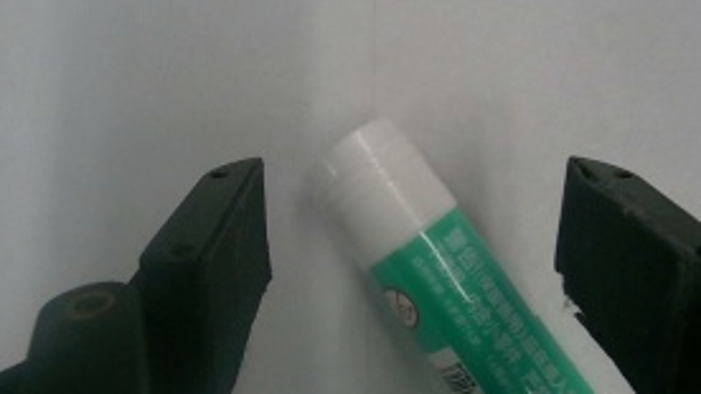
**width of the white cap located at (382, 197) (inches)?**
0.9 inches.

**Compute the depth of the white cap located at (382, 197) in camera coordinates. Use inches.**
4.4 inches.

